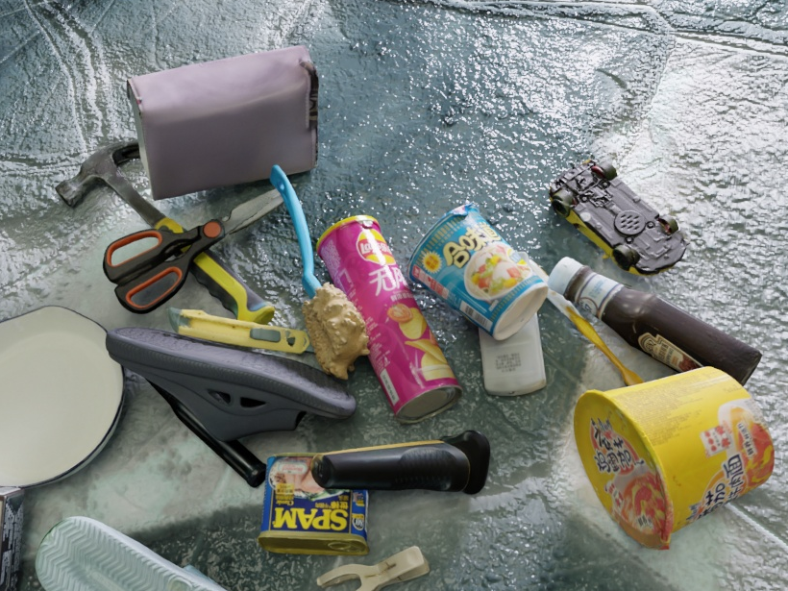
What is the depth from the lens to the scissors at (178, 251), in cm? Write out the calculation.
Edges: (108, 280), (281, 193)
Physical span across the view ≈ 21.1 cm
Apparent span = √((281 − 108)² + (280 − 193)²) = 194 px
Focal length ≈ 880 px
Distance = focal length × physical span ÷ apparent span = 880 × 21.1 ÷ 194 = 95.7 cm
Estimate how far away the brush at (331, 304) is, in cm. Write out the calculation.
Edges: (280, 166), (340, 379)
Physical span across the view ≈ 22.7 cm
Apparent span = √((340 − 280)² + (379 − 166)²) = 221 px
Distance = focal length × physical span ÷ apparent span = 880 × 22.7 ÷ 221 = 90.4 cm
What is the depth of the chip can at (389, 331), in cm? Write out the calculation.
Edges: (337, 221), (433, 416)
Physical span across the view ≈ 21.8 cm
Apparent span = √((433 − 337)² + (416 − 221)²) = 217 px
Distance = focal length × physical span ÷ apparent span = 880 × 21.8 ÷ 217 = 88.4 cm
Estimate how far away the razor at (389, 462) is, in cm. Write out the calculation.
Edges: (312, 462), (489, 462)
Physical span across the view ≈ 16.1 cm
Apparent span = 489 − 312 = 177 px
Distance = focal length × physical span ÷ apparent span = 880 × 16.1 ÷ 177 = 80.0 cm
